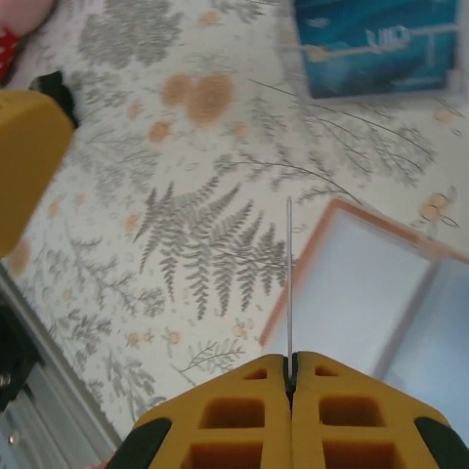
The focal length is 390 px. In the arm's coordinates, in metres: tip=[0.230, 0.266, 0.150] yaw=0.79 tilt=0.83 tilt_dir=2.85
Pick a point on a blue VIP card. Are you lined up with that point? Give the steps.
Blue VIP card: at (373, 46)
Where the gripper would land if lowered vertically: (401, 350)
Offset right in the image ≈ 0.004 m
Offset up in the image ≈ 0.165 m
Image right, in the arm's axes = (cos(yaw), sin(yaw)) = (cos(0.79), sin(0.79)) = (0.704, 0.710)
Image up, in the arm's axes = (-sin(yaw), cos(yaw)) = (-0.710, 0.704)
Move = offset right × image right + offset up × image up = 0.004 × (0.704, 0.710) + 0.165 × (-0.710, 0.704) = (-0.114, 0.119) m
New position = tip + move = (0.230, 0.266) + (-0.114, 0.119) = (0.116, 0.385) m
Length of the move = √((-0.114)² + 0.119²) = 0.165 m
Lined up (within 0.02 m)? 0.165 ≥ 0.02, so no
